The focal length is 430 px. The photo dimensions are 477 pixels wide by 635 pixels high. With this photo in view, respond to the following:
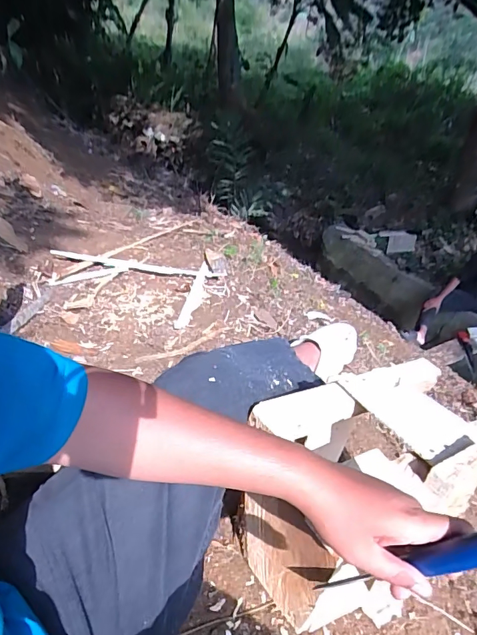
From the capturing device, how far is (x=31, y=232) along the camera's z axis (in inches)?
59.63

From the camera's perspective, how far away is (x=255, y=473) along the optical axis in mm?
344

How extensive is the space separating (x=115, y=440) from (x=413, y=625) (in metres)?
0.564

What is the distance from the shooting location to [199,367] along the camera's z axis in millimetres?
490

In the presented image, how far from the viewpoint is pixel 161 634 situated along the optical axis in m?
0.351

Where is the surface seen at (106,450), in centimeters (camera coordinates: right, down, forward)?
(-10.5, 10.6, 32.1)

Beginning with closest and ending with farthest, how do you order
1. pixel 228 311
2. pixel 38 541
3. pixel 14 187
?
pixel 38 541, pixel 228 311, pixel 14 187

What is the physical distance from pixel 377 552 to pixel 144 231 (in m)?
1.735

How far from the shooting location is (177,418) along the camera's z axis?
34.5 cm

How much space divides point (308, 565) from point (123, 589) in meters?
0.219

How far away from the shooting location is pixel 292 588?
1.636ft

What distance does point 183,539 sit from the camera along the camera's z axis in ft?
1.297

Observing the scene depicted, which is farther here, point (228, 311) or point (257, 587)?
point (228, 311)

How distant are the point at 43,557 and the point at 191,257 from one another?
1332mm

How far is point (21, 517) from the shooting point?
1.942 feet

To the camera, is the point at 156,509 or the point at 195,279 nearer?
the point at 156,509

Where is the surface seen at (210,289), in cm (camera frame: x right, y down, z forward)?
(-9.0, -7.2, 132.6)

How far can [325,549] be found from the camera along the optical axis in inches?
17.32

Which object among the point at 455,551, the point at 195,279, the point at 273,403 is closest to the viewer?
the point at 455,551

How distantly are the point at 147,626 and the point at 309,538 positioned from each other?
0.203 metres

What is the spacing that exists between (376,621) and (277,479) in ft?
1.301

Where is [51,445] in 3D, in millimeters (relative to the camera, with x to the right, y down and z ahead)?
(-141, 96, 300)

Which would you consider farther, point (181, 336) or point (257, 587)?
point (181, 336)
